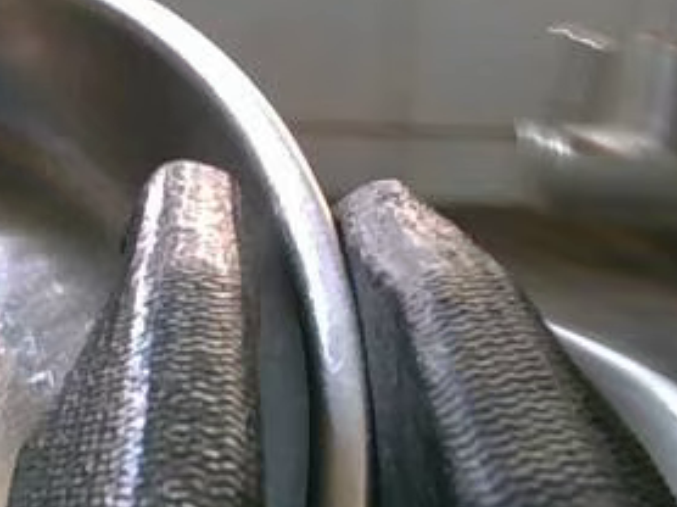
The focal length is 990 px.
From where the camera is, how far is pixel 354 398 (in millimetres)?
80

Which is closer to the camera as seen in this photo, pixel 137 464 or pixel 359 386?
pixel 137 464

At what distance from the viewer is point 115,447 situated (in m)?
0.062

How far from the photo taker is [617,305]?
1.290ft

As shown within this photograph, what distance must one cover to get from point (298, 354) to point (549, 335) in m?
0.023

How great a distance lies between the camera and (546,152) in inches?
16.43

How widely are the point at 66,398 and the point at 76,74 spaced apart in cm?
8.0

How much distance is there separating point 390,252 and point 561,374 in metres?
0.018

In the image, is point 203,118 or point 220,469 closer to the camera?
point 220,469

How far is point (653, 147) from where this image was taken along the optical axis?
326 millimetres

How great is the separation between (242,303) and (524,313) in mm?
21

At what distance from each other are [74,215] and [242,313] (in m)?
0.082

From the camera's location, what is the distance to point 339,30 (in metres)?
0.407

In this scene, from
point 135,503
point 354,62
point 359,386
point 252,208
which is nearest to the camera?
point 135,503

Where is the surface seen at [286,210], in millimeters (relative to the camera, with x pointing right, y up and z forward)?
(-5, 4, 94)

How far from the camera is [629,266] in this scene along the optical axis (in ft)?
1.368

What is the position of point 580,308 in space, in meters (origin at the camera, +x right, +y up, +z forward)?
(0.089, -0.019, 0.390)

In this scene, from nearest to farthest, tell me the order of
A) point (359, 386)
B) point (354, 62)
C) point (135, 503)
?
1. point (135, 503)
2. point (359, 386)
3. point (354, 62)

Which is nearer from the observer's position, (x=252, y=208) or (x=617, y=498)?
(x=617, y=498)

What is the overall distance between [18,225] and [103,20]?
0.042m

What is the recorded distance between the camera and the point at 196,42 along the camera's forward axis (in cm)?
11.9

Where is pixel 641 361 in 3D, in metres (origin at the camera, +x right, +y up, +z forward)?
(0.103, -0.036, 0.365)

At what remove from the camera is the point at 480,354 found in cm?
7.1
